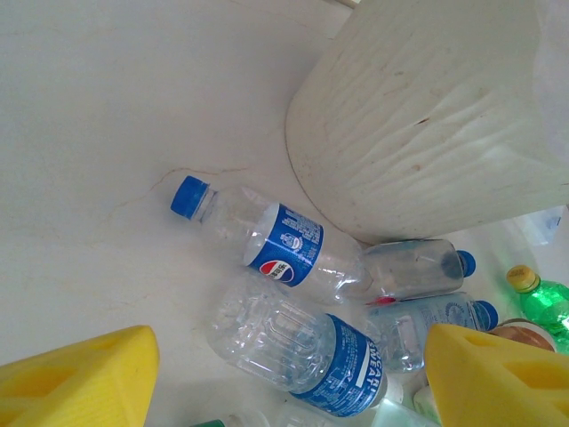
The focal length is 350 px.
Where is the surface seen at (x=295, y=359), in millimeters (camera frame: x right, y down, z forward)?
(7, 96, 228)

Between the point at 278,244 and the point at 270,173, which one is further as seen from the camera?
the point at 270,173

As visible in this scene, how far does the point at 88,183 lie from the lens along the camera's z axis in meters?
0.256

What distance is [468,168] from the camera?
0.745ft

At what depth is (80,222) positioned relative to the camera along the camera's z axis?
9.65 inches

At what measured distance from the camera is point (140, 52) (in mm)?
314

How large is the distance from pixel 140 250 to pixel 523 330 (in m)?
0.390

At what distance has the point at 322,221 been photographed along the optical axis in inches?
13.69

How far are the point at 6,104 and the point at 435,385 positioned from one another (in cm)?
31.1

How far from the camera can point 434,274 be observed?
0.328 m

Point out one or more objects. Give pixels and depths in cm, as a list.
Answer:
- blue cap (188,197): 25.4 cm

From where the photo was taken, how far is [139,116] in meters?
0.292

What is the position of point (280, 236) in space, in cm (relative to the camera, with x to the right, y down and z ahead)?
(-0.3, 1.7, 25.4)

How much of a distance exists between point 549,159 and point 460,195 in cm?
6.4

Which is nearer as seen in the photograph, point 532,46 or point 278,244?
point 532,46

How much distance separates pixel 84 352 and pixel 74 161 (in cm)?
22.4

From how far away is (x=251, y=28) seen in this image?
0.391 m

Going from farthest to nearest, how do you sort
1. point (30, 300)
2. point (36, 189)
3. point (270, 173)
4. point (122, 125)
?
point (270, 173) > point (122, 125) > point (36, 189) > point (30, 300)
